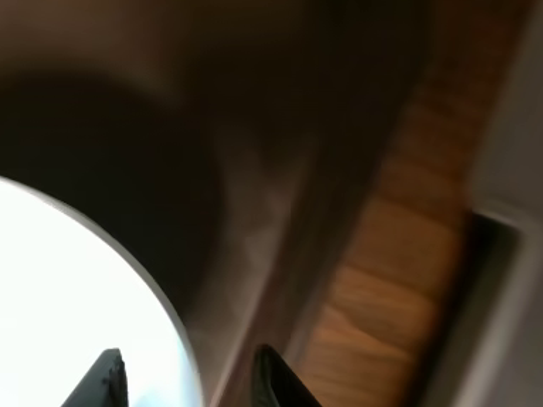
Of point 150,333 and point 312,365, the more distant from the viewpoint is point 312,365.
The segment joining point 312,365 and point 251,101 has a length of 3.5 in.
Measured from the camera, point 224,47 is 5.1 in away.
The vector from point 224,47 to point 150,333 has a length of 3.4 in.
